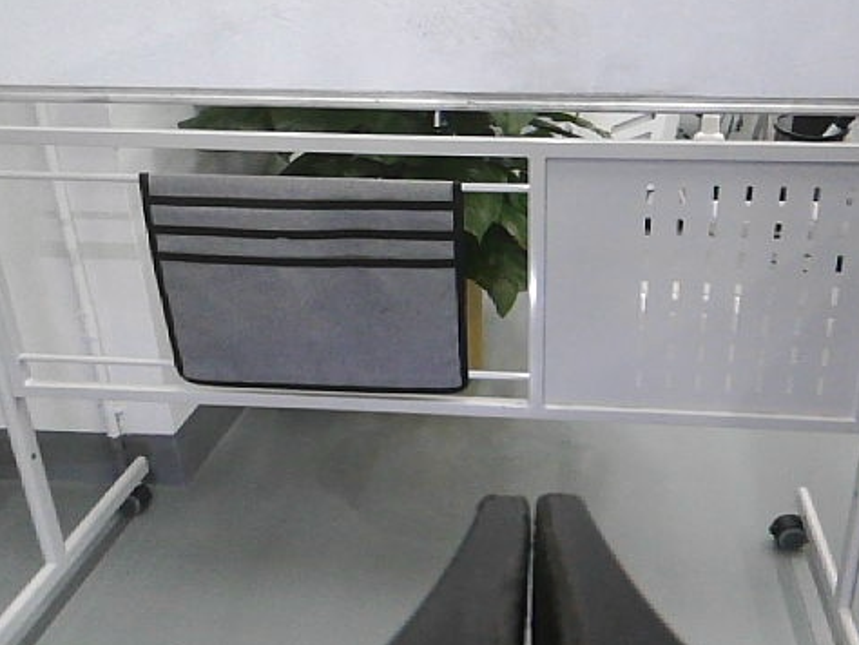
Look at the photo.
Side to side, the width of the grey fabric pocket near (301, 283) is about 40 centimeters.
